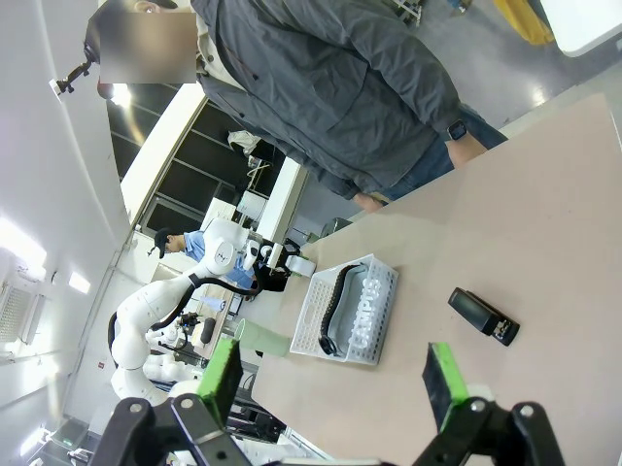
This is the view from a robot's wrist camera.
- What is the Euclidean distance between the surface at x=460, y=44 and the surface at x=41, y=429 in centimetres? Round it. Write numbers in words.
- six hundred five centimetres
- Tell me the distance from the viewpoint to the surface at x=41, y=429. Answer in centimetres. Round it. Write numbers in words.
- two hundred ninety centimetres
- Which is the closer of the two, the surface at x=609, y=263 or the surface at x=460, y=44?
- the surface at x=609, y=263
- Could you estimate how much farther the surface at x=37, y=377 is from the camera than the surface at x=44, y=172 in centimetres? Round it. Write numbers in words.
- fifty-five centimetres
